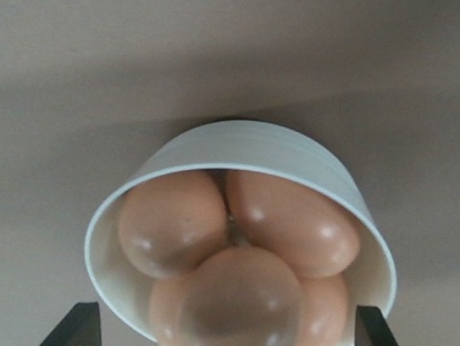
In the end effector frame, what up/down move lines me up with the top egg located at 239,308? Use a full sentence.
For the arm to point straight at the top egg located at 239,308, its up/down shift in the gripper's own frame is 0.9 cm up.

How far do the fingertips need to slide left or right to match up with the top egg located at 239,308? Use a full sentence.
Relative to the jaws, the side-to-side position of the top egg located at 239,308 is 0.3 cm right.

